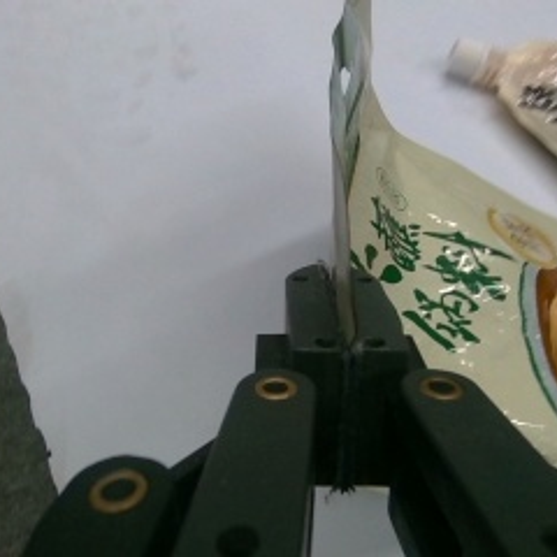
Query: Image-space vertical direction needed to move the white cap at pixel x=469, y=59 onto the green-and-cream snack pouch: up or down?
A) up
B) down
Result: B)
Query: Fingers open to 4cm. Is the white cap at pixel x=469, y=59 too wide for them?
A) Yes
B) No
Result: B)
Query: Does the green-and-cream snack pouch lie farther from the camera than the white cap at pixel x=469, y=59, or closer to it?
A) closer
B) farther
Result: A)
